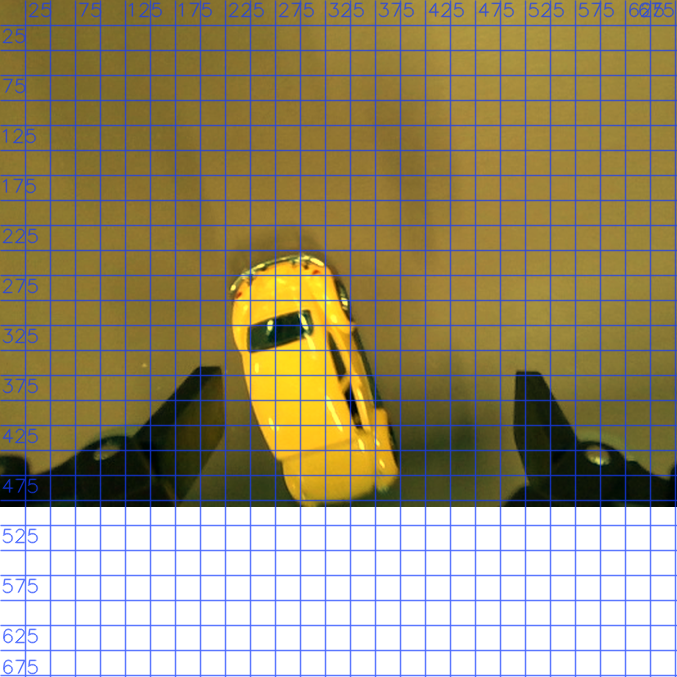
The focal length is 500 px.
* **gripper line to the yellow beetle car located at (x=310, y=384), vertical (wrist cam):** Down by 0.5 inches.
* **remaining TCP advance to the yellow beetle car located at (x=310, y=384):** 0.9 inches.
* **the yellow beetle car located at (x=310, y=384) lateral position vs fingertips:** Left by 1.0 inches.
